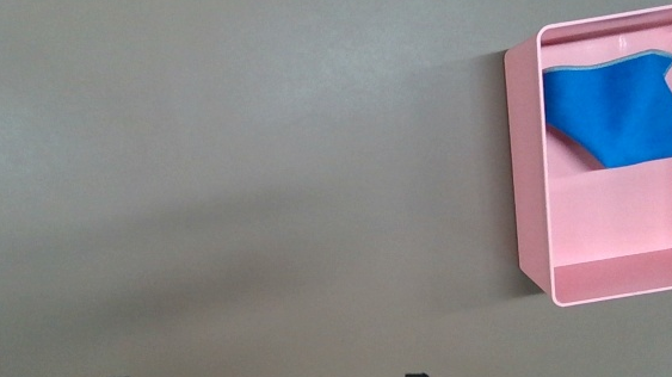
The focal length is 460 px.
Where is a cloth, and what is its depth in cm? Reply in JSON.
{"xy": [609, 111], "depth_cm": 58.3}
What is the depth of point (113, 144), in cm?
60.5
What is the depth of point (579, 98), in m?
0.581
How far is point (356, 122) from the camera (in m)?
0.603
